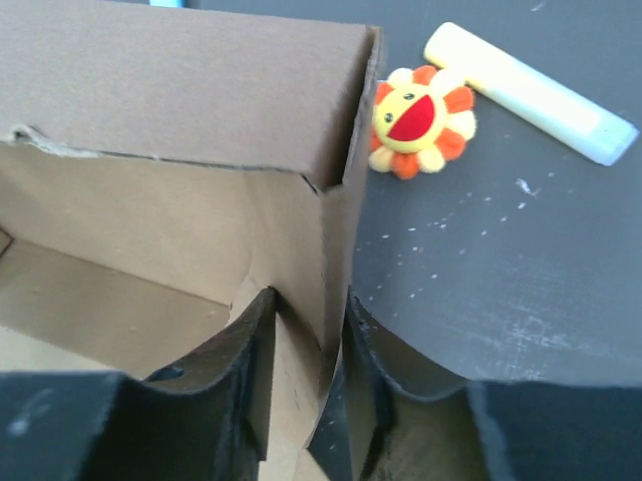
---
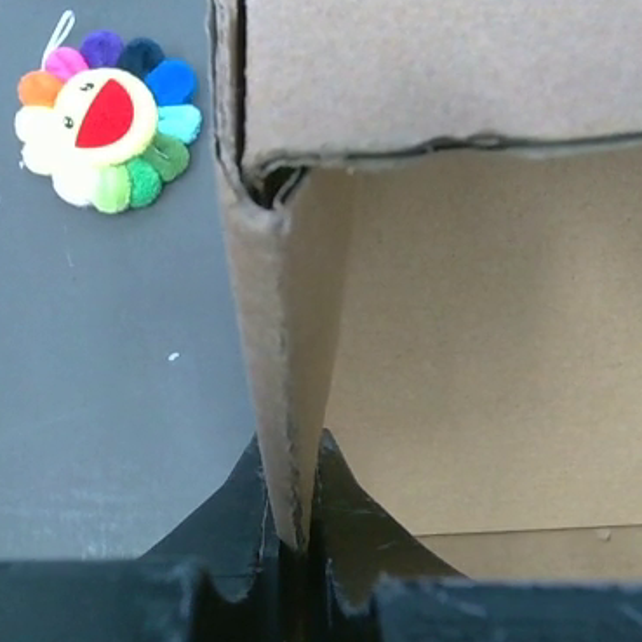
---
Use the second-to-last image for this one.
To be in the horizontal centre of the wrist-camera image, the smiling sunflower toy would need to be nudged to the left.
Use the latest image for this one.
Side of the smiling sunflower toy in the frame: left.
